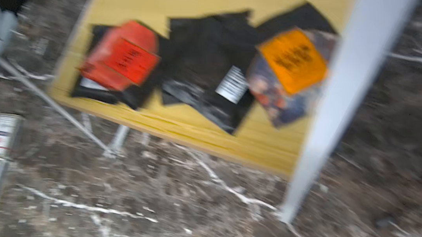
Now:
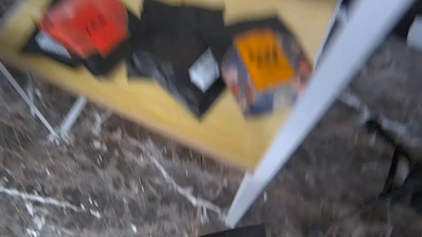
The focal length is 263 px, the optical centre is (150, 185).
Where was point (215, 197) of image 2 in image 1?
[267, 193]
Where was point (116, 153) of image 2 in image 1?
[165, 160]
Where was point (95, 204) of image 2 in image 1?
[151, 210]
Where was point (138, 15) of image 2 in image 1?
[167, 37]
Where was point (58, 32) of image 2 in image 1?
[97, 73]
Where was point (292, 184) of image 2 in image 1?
[356, 170]
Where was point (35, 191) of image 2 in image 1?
[98, 204]
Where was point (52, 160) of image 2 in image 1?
[109, 174]
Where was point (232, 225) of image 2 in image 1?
[287, 220]
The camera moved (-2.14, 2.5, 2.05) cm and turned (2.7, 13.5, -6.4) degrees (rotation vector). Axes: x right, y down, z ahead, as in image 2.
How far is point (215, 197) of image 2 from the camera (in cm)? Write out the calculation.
In image 1: (267, 193)
Lens distortion: small
Without the rotation = (267, 193) rotated by (-2.7, -13.5, 6.4) degrees = (197, 213)
Disparity in x = 197 − 215 = -18 px
Pixels from centre = 197 − 150 = 47 px
Depth = (focal length × move right − pixels from centre × move ahead) ÷ disparity = (263 × (-2.14) − 47 × 2.05) ÷ (-18) = (-562.82 − 96.35) ÷ (-18) = -659.17 ÷ (-18) = 36.6 cm
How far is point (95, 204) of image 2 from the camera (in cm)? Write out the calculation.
In image 1: (151, 210)
Lens distortion: small
Without the rotation = (151, 210) rotated by (-2.7, -13.5, 6.4) degrees = (84, 220)
Disparity in y = 220 − 204 = 16 px
Pixels from centre = 220 − 185 = 35 px
Depth = (focal length × move down − pixels from centre × move ahead) ÷ disparity = (263 × 2.5 − 35 × 2.05) ÷ 16 = (657.5 − 71.75) ÷ 16 = 585.75 ÷ 16 = 36.6 cm
